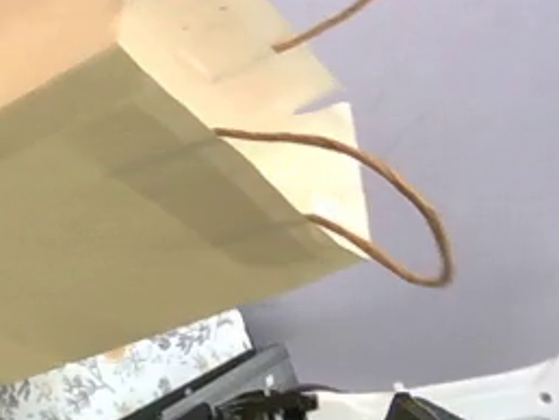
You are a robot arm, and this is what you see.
depth of the spot at <198, 263> (mm):
431
deeper of the spot at <85, 397> and the spot at <297, 282>:
spot at <85, 397>
the spot at <490, 258> to the spot at <436, 11> dist (mm):
236
camera-to-spot at <378, 180> distance (mm):
879
3D distance between the spot at <198, 263> and the spot at <85, 397> (mm):
246
3D dist the spot at <308, 265> to the spot at <297, 282> (mm):
22
depth at the spot at <308, 265> (mm):
445
